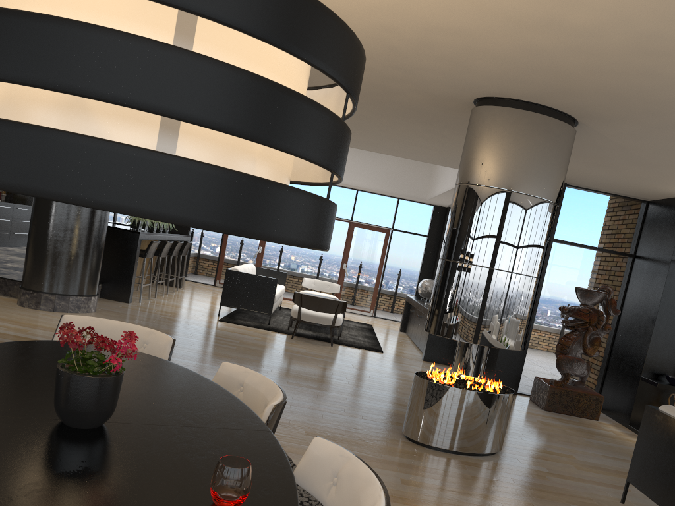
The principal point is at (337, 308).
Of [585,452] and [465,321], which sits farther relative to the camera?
[585,452]

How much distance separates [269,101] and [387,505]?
1.17 metres

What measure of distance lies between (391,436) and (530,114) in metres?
2.69

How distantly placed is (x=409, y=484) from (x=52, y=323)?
4484 mm

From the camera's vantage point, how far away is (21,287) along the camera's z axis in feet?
22.6

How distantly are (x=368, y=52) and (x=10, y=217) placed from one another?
9177 mm

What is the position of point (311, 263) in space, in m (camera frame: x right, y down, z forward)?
(-0.67, -1.17, 14.96)

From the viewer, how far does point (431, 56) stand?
12.3 ft

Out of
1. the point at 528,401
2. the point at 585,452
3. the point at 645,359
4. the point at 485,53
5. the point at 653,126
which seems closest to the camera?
the point at 485,53

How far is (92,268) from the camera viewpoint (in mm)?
7208

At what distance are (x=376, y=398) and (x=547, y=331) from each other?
2.92 metres

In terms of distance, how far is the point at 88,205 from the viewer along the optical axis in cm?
54

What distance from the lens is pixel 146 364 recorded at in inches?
98.5

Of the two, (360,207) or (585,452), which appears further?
(360,207)

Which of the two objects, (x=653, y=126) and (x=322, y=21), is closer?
(x=322, y=21)

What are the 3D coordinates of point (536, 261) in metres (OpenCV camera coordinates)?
(1.55, -0.36, 4.53)

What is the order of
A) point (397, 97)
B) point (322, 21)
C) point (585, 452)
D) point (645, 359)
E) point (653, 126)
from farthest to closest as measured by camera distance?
point (645, 359), point (585, 452), point (397, 97), point (653, 126), point (322, 21)

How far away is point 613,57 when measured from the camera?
3212 mm

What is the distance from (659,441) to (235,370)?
2.99 metres

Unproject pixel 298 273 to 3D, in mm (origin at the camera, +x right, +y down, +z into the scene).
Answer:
(-1010, -918, 14985)

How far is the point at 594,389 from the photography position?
301 inches

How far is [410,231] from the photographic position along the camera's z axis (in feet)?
42.9

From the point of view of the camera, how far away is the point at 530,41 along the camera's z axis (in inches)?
126
